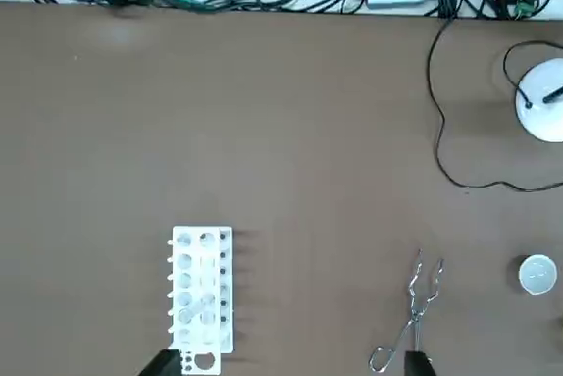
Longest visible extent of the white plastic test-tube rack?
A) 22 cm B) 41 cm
A)
